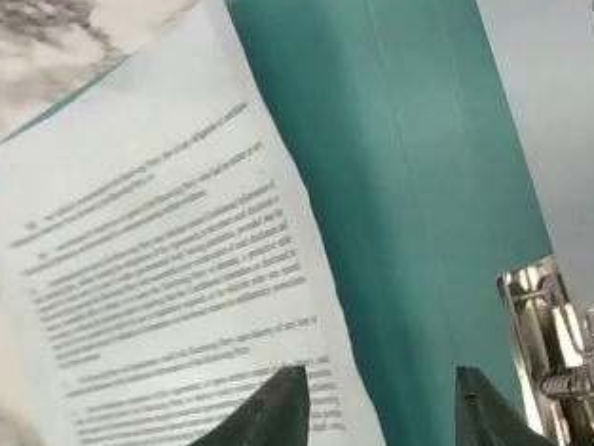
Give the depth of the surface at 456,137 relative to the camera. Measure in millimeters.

199 mm

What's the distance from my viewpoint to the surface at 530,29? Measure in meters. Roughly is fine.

0.18 m

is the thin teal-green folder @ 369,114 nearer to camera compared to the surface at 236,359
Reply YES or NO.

YES

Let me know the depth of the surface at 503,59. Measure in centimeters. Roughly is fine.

19 cm

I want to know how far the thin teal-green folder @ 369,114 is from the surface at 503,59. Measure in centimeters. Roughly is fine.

5 cm

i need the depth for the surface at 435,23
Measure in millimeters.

201 mm

